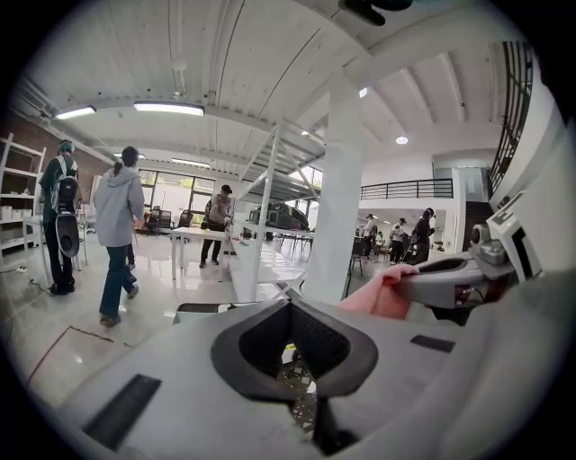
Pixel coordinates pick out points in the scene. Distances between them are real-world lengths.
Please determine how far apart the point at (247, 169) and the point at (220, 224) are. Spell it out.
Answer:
One hundred nineteen centimetres
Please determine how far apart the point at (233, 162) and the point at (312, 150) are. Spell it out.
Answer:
Three hundred twenty-four centimetres
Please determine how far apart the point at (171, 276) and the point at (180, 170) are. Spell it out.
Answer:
Four hundred thirty-four centimetres
